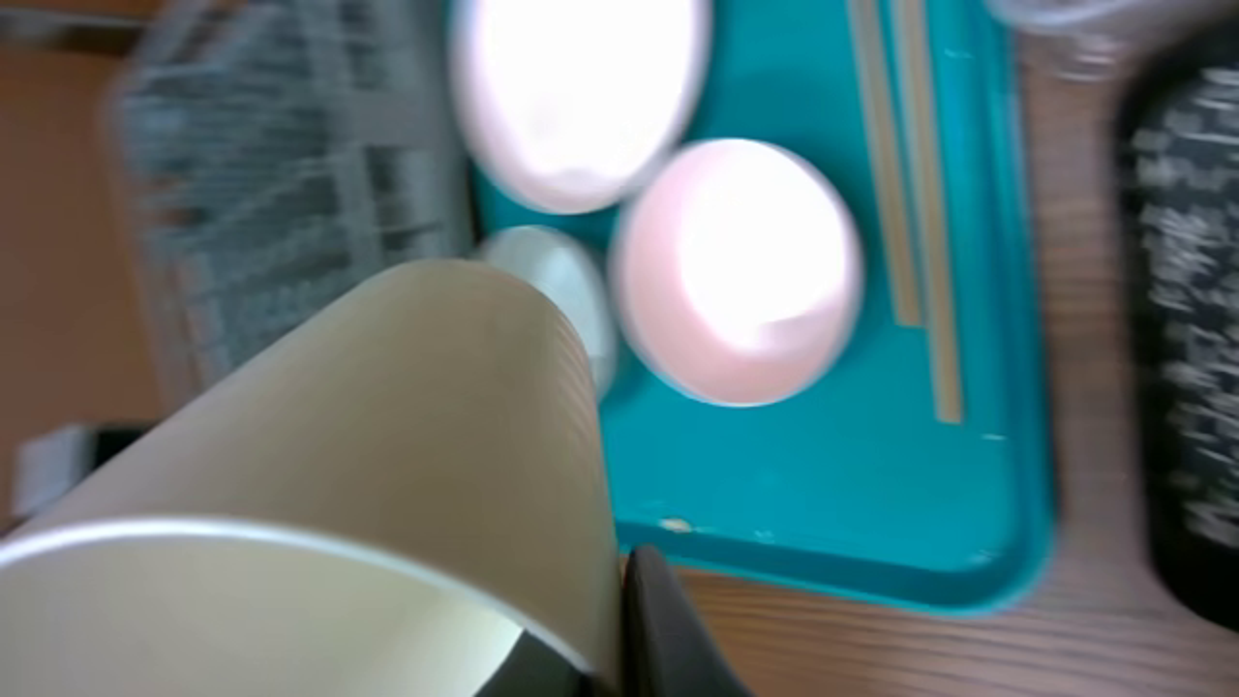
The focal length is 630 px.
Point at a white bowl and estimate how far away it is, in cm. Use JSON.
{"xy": [738, 270], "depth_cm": 32.0}
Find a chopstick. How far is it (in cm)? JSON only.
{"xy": [926, 182], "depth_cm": 26.1}
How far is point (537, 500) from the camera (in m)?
0.067
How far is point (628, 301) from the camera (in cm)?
31.8
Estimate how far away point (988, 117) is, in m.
0.241
